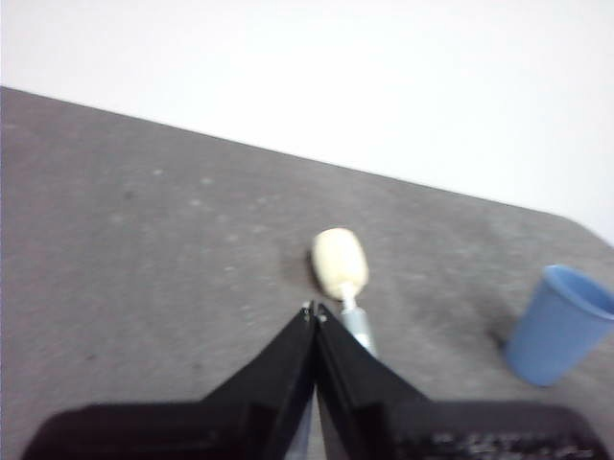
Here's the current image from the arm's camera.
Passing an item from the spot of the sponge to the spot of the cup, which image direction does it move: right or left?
Right
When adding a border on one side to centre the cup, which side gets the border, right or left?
Right
